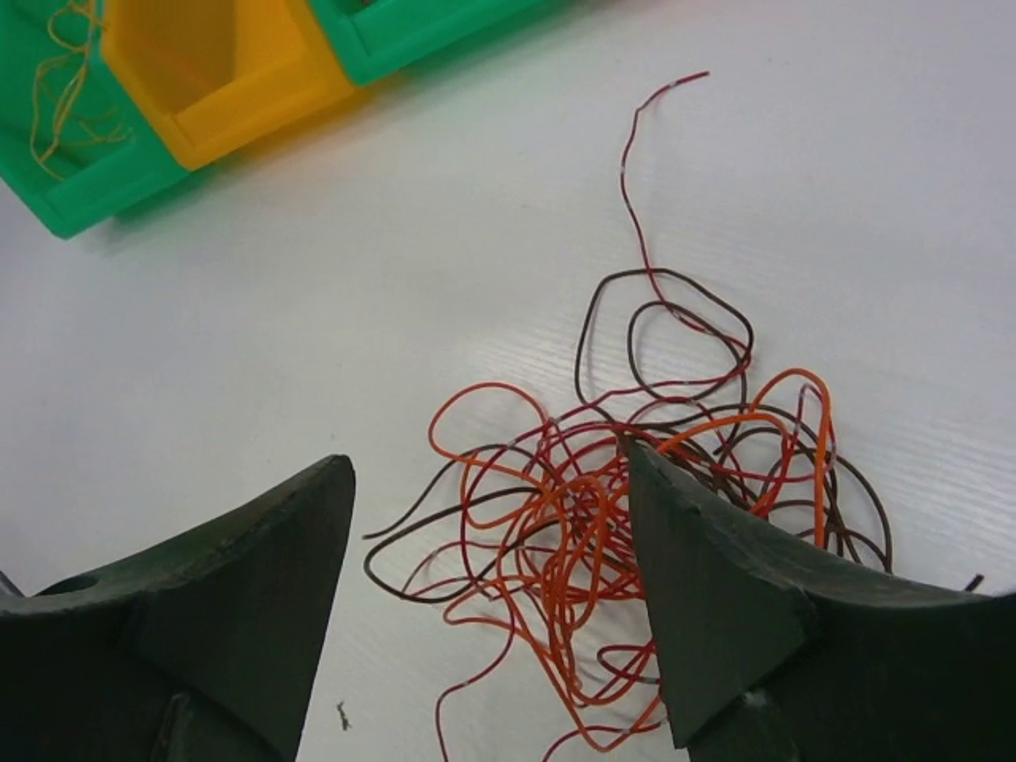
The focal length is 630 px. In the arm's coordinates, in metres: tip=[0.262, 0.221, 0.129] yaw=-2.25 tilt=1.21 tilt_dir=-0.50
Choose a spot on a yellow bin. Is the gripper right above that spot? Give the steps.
Yellow bin: at (224, 62)
Going straight down, the gripper lands at: (607, 504)
Offset right in the image ≈ -0.229 m
Offset up in the image ≈ 0.288 m
Image right, in the arm's axes = (cos(yaw), sin(yaw)) = (cos(-2.25), sin(-2.25)) = (-0.628, -0.778)
Image up, in the arm's axes = (-sin(yaw), cos(yaw)) = (0.778, -0.628)
Move = offset right × image right + offset up × image up = -0.229 × (-0.628, -0.778) + 0.288 × (0.778, -0.628) = (0.368, -0.003) m
New position = tip + move = (0.262, 0.221) + (0.368, -0.003) = (0.630, 0.218) m
Distance to move = √(0.368² + (-0.003)²) = 0.368 m
Lined up (within 0.02 m)? 0.368 ≥ 0.02, so no
